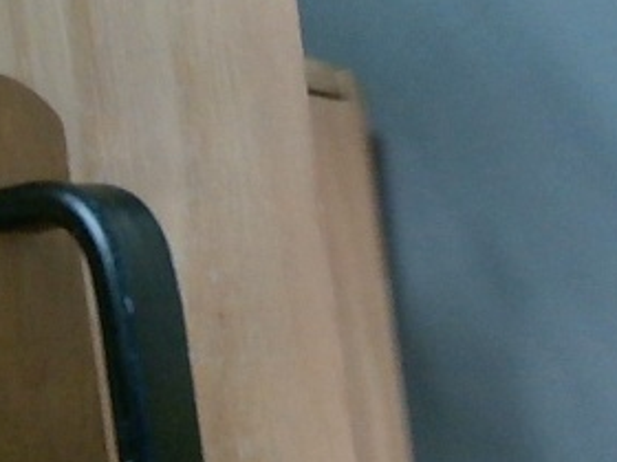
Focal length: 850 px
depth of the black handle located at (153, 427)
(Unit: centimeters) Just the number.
13.6
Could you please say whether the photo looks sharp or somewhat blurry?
Somewhat blurry
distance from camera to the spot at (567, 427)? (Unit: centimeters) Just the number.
37.6
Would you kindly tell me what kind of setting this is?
Close up to a wooden object
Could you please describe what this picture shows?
It is a close-up of a pale wooden object with a curved black handle-like bar on the left and a plain blue-grey surface on the right.
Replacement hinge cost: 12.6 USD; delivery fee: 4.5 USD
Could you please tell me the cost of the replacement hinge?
12.6 USD
